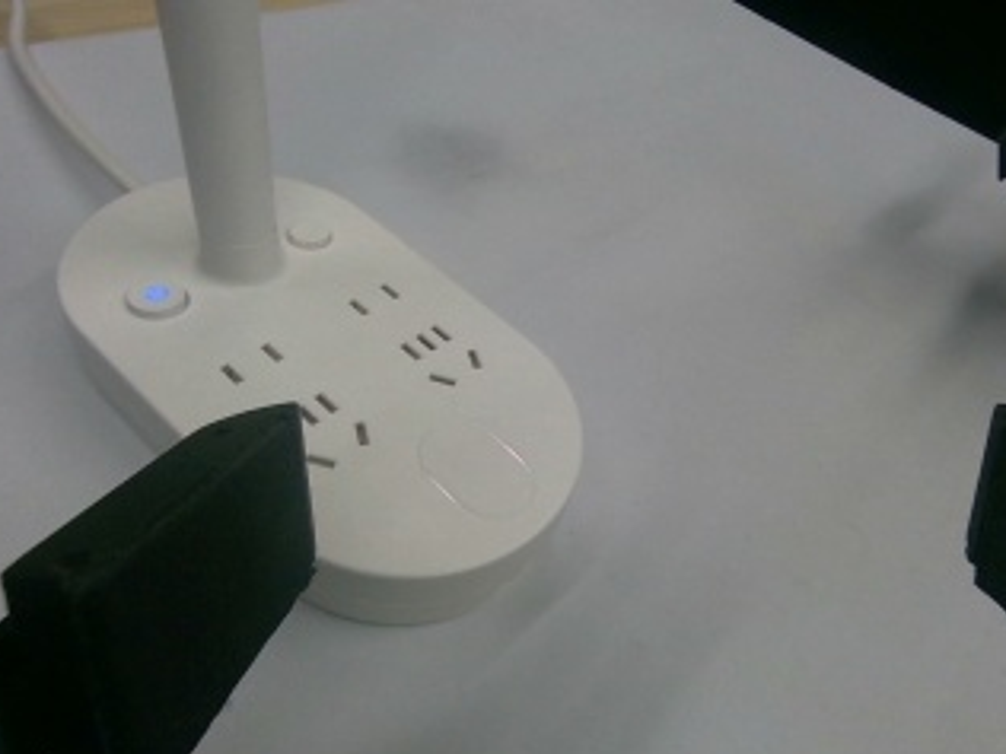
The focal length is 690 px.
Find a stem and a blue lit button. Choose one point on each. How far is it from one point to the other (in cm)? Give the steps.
Stem: pixel (227, 144), depth ≈ 18.0 cm
Blue lit button: pixel (154, 297), depth ≈ 20.0 cm
Difference across the image ≈ 4.9 cm
Depth difference = 20.0 - 18.0 = 2.0 cm
Distance = √(difference across the image² + depth difference²) = √(4.9² + 2.0²) = 5.3 cm
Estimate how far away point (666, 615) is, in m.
0.209
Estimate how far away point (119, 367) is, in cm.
18.6
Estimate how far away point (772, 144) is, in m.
0.432
